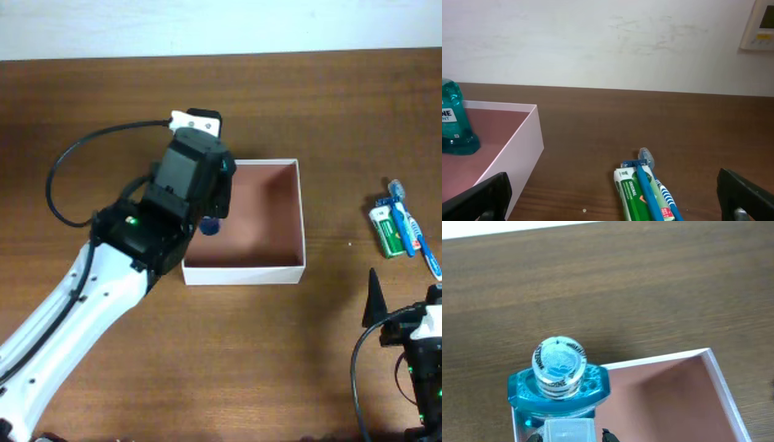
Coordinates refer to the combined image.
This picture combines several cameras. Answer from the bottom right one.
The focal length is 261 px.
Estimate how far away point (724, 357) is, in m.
0.35
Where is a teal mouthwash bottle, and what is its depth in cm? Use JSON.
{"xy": [557, 380], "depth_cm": 14.7}
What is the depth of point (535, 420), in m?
0.21
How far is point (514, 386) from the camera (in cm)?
18.5
